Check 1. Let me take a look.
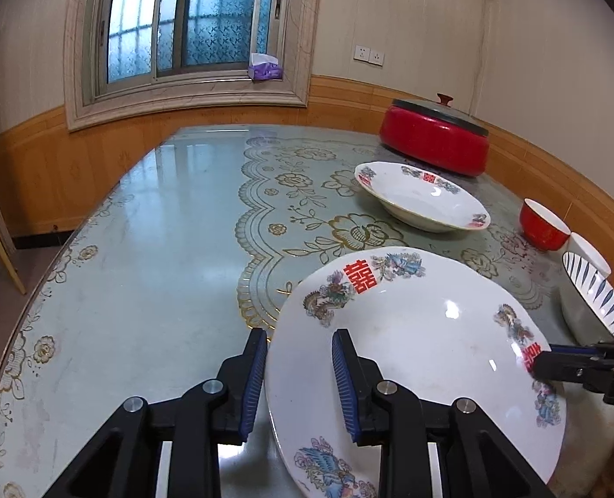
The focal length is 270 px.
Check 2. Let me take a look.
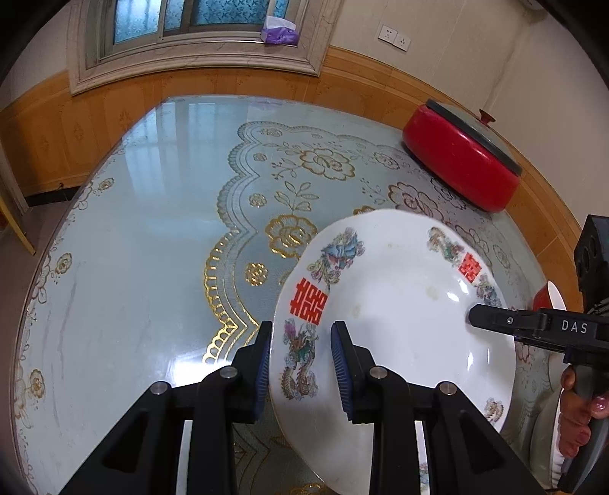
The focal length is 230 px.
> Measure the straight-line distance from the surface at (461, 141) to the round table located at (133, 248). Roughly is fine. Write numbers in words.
twenty-one inches
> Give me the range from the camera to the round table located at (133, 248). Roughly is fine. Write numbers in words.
seven inches
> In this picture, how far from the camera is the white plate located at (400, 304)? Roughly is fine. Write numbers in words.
seven inches
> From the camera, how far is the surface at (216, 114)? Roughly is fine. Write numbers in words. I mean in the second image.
fifteen inches
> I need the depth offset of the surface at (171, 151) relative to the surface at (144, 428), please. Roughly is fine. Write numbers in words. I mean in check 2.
nine inches
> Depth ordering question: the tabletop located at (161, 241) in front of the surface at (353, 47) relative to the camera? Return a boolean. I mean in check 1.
true
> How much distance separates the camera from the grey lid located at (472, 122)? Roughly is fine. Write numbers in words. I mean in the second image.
thirteen inches
